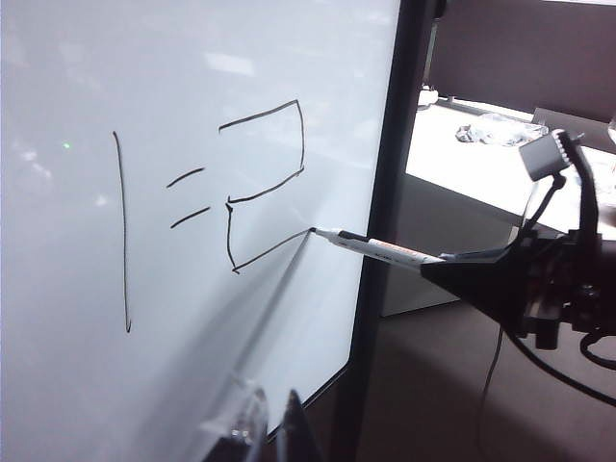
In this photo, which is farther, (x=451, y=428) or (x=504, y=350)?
(x=504, y=350)

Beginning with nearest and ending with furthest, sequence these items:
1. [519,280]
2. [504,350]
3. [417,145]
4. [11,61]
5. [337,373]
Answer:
[11,61] < [519,280] < [337,373] < [417,145] < [504,350]

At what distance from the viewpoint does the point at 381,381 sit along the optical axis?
141.8 centimetres

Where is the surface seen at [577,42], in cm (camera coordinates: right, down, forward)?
(70.0, -50.8, 117.5)

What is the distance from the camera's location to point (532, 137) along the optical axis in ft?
3.755

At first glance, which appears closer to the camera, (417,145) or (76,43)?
(76,43)

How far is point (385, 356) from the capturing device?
151.3 centimetres

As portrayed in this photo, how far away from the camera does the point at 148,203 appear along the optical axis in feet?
0.831

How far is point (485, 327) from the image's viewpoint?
1670mm

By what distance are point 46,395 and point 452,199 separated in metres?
0.807

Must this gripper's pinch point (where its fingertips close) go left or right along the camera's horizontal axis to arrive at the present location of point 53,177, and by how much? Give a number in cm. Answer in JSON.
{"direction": "left", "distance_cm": 11.5}

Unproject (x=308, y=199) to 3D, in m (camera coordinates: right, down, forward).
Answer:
(-0.007, -0.028, 0.374)

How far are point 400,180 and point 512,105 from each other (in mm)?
1071

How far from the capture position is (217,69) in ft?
0.842

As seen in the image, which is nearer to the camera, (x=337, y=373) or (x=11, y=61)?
(x=11, y=61)

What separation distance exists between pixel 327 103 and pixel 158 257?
0.578 ft

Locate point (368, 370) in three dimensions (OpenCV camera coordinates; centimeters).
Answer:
(7.2, 19.0, 60.4)

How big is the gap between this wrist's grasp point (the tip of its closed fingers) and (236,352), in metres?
0.293

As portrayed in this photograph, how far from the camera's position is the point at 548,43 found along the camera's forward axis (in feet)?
4.014

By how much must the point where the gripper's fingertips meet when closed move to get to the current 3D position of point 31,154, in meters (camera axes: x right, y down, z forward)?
(-0.119, -0.073, 0.102)

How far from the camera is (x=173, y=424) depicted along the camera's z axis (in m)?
0.344

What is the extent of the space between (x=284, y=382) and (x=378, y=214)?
205 millimetres

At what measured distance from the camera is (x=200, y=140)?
0.265 metres

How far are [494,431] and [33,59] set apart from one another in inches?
56.12

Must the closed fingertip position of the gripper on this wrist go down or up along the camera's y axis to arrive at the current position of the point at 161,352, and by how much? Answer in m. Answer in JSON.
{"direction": "down", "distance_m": 0.046}

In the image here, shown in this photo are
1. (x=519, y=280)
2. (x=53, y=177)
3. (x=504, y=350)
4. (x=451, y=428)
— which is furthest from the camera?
(x=504, y=350)

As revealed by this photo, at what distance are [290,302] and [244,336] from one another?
5.6cm
